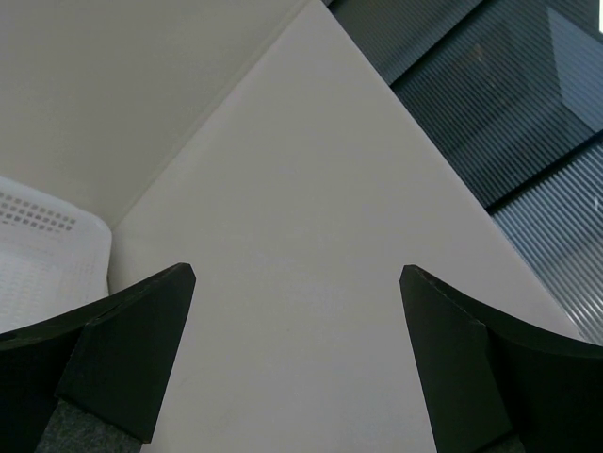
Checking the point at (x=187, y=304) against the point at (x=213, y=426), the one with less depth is the point at (x=187, y=304).
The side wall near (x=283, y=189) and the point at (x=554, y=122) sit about 177.3 centimeters from each other.
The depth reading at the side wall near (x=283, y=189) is 47.1 centimeters.
